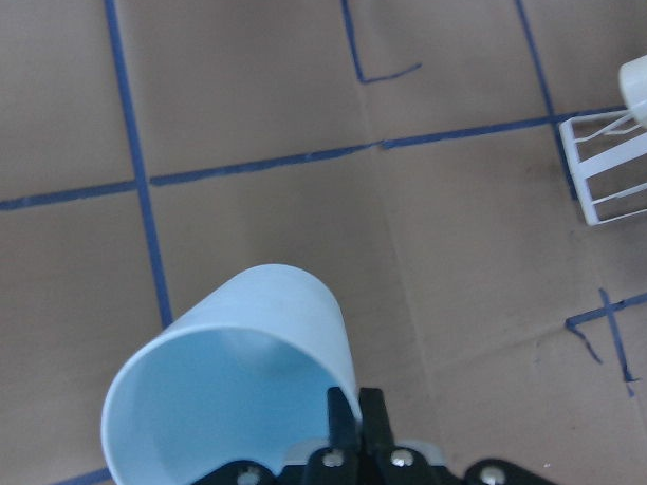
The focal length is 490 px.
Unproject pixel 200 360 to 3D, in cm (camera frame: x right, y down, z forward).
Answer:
(-4.6, 4.4, 18.2)

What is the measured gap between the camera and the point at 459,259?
541mm

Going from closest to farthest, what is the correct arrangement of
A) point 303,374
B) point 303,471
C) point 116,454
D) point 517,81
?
point 303,471, point 116,454, point 303,374, point 517,81

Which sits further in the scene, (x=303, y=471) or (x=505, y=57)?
(x=505, y=57)

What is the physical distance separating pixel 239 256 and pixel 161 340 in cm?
34.2

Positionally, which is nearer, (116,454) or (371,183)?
(116,454)

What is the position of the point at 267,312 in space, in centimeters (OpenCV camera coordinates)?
(-1.7, 2.1, 14.7)

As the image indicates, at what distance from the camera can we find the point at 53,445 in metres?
0.406

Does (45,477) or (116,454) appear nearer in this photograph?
(116,454)

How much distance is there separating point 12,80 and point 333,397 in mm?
461

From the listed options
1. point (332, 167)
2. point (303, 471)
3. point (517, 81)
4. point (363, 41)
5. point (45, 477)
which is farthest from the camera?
point (517, 81)

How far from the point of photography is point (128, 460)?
0.469 feet

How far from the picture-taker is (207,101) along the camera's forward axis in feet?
1.627

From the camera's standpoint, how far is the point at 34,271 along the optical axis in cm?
42.6

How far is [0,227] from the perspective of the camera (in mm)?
425

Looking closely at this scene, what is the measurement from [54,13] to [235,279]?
0.429 meters

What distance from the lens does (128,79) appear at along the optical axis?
479 mm

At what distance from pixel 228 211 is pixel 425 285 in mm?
220

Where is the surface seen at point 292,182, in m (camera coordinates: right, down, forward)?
(-0.032, -0.062, 0.504)

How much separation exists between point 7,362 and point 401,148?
0.429 metres

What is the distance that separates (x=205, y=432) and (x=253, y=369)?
43 millimetres

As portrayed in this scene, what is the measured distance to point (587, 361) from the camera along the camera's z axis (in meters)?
0.561

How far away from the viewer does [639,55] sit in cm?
67.4
